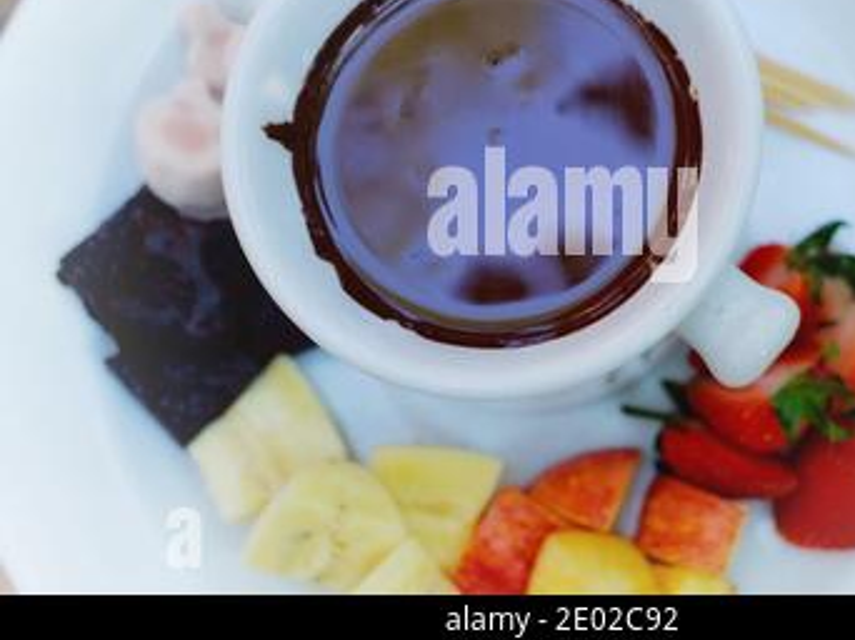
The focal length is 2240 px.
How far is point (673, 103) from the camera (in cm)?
44.0
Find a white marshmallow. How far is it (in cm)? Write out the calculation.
Pixel: (183, 151)
Edge pixels: (176, 88), (193, 216)
Apparent size = √((193 − 176)² + (216 − 88)²) = 129 px
True size ≈ 2.8 cm
Depth = focal length × true size ÷ apparent size = 2240 × 2.8 ÷ 129 = 48.6 cm
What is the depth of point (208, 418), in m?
0.48
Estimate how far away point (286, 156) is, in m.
0.43
